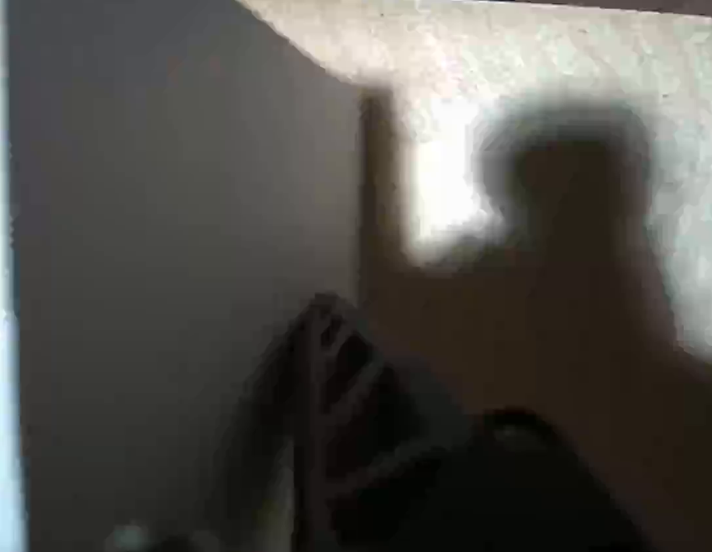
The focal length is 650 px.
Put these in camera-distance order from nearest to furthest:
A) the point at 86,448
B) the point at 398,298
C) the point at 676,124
the point at 86,448 < the point at 676,124 < the point at 398,298

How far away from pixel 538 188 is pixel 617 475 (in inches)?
2.74

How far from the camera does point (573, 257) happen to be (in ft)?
0.529

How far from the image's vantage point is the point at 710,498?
0.526 ft

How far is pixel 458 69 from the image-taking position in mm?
162

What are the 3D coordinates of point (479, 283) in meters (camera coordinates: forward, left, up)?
(0.167, -0.030, -0.002)

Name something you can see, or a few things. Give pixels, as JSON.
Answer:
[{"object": "wall", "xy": [168, 161]}]

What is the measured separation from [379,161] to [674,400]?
88mm

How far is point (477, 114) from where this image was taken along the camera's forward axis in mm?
162

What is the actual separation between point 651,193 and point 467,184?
1.61 inches

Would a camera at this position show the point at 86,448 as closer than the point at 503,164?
Yes

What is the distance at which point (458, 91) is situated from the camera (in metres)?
0.162

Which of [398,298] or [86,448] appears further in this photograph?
[398,298]

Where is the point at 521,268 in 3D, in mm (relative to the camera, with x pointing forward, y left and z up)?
(165, -40, 1)

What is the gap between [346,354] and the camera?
11.2 cm

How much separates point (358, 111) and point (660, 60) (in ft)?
0.234

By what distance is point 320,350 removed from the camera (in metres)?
0.112

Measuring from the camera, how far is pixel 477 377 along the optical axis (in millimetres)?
171
